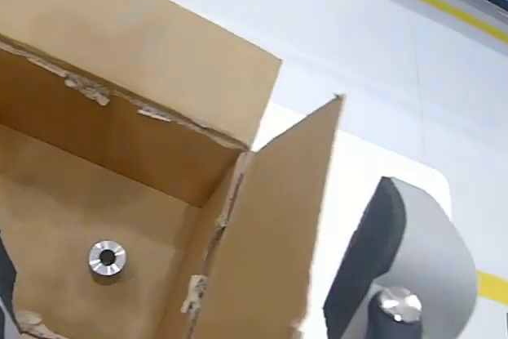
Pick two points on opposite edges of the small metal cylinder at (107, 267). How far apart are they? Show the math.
Physical size ≈ 4.5 cm
Opposite edges: (107, 240), (107, 282)
Apparent size = 282 - 240 = 42 px
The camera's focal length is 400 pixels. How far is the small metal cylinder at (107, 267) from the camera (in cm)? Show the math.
Depth = focal length · physical size / apparent size = 400 · 4.5 / 42 = 42.9 cm
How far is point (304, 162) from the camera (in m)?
0.300
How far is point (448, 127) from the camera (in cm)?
175.3
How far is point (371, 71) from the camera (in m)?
1.780
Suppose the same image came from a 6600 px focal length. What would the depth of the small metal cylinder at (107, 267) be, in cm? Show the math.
Depth = focal length · physical size / apparent size = 6600 · 4.5 / 42 = 707.1 cm
